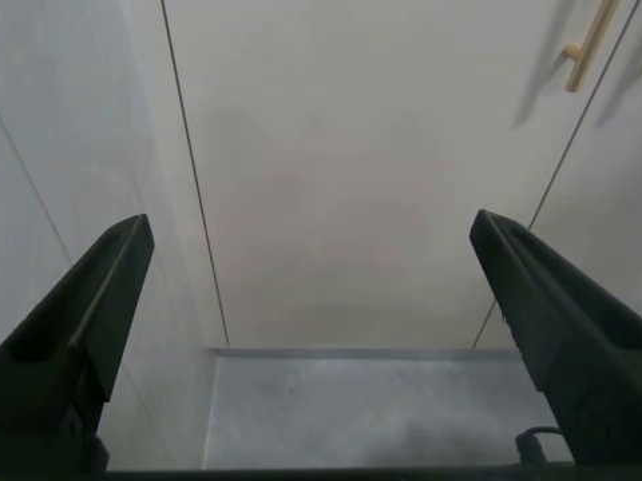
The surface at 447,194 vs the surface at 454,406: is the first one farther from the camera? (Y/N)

N

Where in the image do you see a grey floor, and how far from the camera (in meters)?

364,400, 0.714 m

